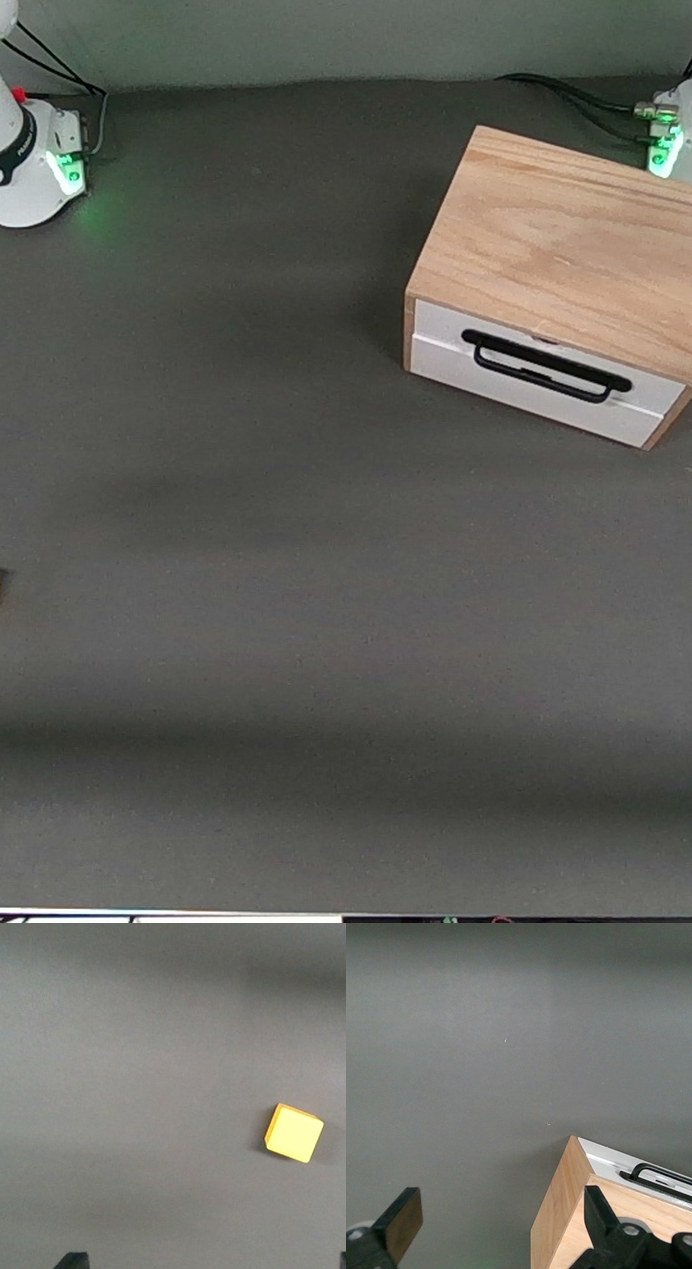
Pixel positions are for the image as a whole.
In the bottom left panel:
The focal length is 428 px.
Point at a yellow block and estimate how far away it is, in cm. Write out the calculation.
Location: (293, 1135)
Opposite edges: (284, 1156), (301, 1110)
Size in the image = √((301 - 284)² + (1156 - 1110)²) = 49 px
True size ≈ 5.5 cm
Distance from the camera = focal length · true size / size in the image = 428 · 5.5 / 49 = 48.0 cm
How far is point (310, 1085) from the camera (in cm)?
51.5
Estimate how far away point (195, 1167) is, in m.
0.529
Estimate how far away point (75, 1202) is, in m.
0.536
